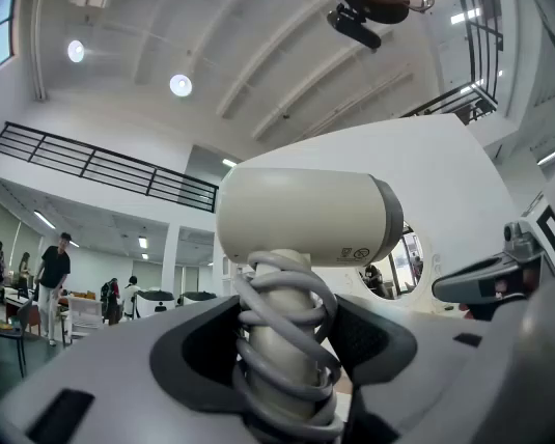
> What depth would a depth sensor at the camera report for the barrel located at [306, 213] (centimeters)?
8 cm.
> For the log: distance between pixel [159, 214] and the barrel located at [306, 213] (centimeters)?
About 348 cm.
> Q: distance between pixel [379, 130] and pixel [327, 159] (centimeters)?
~55 cm
> Compared to pixel [348, 312], how much farther from the lens is pixel [168, 131] (centimeters)?
330 cm, approximately.
> need distance pixel [348, 312] to pixel [410, 127]
In centimeters, please.
It's about 151 cm.
> From where the camera is, is pixel [146, 178] the more distant one compared to pixel [410, 127]? Write 1 for yes and 0 for no.
1
> Report the point-to-point distance between pixel [168, 131] and pixel [146, 178]. In centimeters, please.
About 170 cm.
> Say the depth of pixel [159, 214]. In centimeters, please.
I'd estimate 267 cm.
